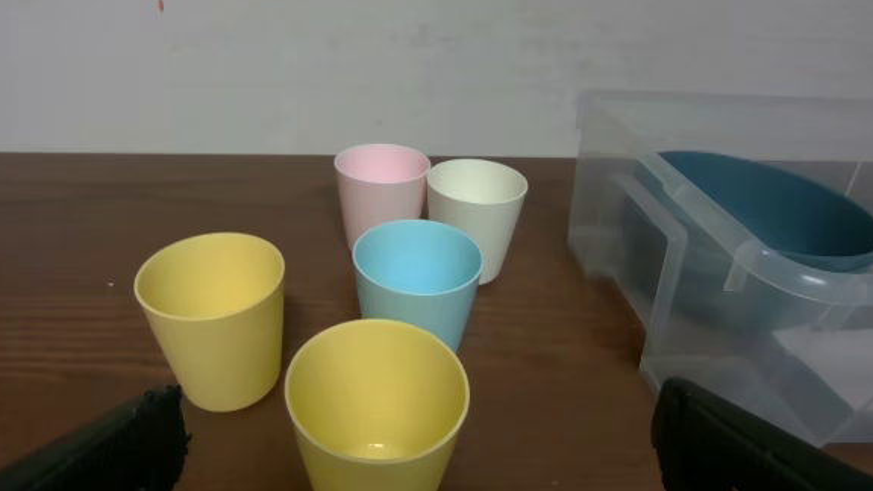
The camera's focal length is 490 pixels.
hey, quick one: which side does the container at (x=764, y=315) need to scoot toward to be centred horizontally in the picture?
left
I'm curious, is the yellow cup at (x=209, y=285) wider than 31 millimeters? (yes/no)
yes
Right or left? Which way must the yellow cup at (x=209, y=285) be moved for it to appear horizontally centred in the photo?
right
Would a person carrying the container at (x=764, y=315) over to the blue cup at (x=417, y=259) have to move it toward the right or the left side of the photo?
left
